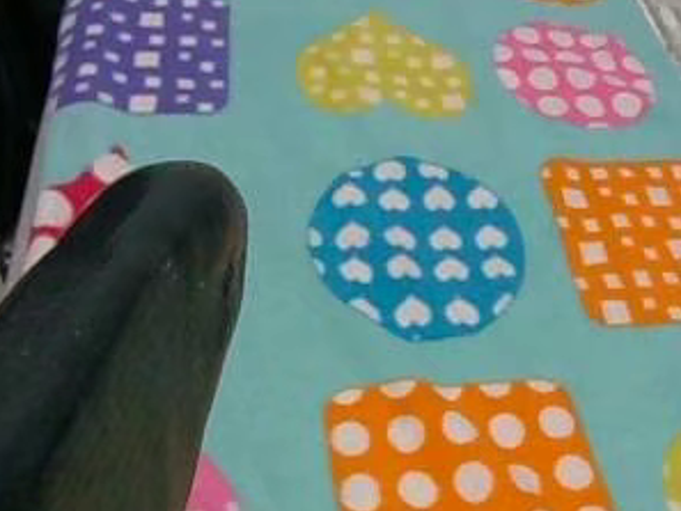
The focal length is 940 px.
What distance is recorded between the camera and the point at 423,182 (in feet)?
1.903

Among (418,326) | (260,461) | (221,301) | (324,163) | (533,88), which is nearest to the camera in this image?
(221,301)

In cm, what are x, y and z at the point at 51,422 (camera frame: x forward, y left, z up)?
(6.5, 1.8, -1.1)

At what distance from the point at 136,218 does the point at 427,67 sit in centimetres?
59.4

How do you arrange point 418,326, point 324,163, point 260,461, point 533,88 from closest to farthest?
point 260,461 < point 418,326 < point 324,163 < point 533,88

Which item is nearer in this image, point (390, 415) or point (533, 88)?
point (390, 415)

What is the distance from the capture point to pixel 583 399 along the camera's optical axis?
1.589ft

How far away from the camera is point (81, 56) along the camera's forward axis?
618 mm

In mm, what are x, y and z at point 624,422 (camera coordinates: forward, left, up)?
(478, -148, -87)

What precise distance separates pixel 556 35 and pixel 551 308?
0.279 meters

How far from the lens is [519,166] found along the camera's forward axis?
0.601 m

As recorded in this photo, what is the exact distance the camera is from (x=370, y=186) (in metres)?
0.573

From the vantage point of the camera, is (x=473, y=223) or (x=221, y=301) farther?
(x=473, y=223)

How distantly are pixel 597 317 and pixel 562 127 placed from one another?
0.168 metres

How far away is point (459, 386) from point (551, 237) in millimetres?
129

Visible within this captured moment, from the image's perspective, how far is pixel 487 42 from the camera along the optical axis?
2.269ft

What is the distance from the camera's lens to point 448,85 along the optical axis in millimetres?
648

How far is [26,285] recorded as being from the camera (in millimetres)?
79

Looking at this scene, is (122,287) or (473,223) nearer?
(122,287)

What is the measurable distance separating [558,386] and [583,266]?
89 millimetres

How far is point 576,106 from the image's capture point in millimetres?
653

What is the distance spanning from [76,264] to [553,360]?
44.5cm

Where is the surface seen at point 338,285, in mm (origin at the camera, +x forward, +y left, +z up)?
(517, -1, -16)
